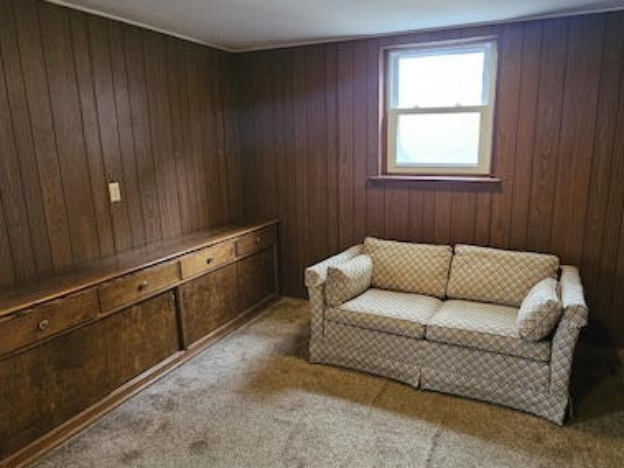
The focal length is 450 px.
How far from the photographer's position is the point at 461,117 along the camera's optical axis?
3138mm

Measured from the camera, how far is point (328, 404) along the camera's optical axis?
2.44 meters

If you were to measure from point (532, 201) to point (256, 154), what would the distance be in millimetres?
2195

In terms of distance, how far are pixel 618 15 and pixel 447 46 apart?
998 millimetres

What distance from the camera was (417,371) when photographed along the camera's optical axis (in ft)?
8.37

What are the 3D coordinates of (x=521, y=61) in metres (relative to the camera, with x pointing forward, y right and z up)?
(2.85, 1.34, 1.10)

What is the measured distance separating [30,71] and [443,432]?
107 inches

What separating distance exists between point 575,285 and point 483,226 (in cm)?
82

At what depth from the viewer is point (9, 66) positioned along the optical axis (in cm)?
225

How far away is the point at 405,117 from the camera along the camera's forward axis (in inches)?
131

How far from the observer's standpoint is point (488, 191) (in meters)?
3.10

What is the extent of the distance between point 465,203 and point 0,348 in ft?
9.14

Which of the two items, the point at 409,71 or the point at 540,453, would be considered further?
the point at 409,71

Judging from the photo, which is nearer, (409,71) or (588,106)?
(588,106)

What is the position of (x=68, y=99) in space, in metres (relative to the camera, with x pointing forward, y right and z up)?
(2.52, -1.32, 0.73)

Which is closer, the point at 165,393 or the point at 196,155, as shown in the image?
the point at 165,393

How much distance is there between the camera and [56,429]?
7.25 feet

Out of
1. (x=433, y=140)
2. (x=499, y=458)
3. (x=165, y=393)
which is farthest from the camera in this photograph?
(x=433, y=140)

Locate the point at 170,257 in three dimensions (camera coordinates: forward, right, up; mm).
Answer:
(2754, -845, -143)

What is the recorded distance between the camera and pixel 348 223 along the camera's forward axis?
3.63 m

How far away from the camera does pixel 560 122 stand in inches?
111

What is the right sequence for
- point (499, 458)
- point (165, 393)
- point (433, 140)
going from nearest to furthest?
point (499, 458) < point (165, 393) < point (433, 140)

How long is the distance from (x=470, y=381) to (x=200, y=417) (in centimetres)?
144
